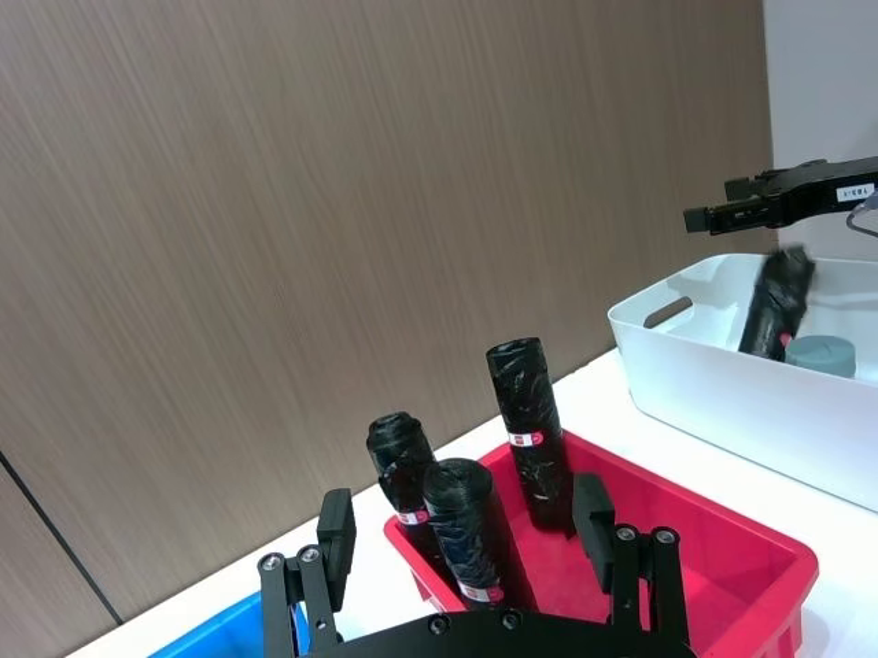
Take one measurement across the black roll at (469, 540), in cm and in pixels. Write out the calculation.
Actual size ≈ 4.1 cm
Edge pixels: (442, 550), (510, 527)
Apparent size = √((510 − 442)² + (550 − 527)²) = 72 px
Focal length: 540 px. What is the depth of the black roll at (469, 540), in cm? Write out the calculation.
Depth = focal length × actual size ÷ apparent size = 540 × 4.1 ÷ 72 = 30.8 cm
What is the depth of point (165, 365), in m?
0.491
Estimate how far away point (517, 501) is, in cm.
48.8
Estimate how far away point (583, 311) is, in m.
0.703
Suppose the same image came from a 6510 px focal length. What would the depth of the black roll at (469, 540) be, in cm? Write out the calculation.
Depth = focal length × actual size ÷ apparent size = 6510 × 4.1 ÷ 72 = 370.7 cm
